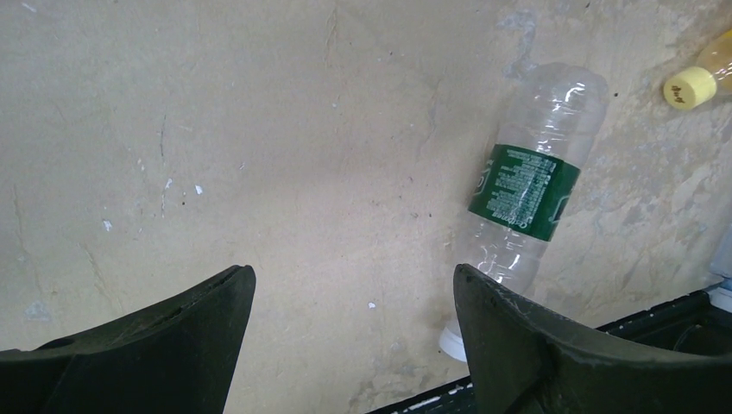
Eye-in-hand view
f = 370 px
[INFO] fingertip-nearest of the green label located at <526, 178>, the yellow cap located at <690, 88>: the green label
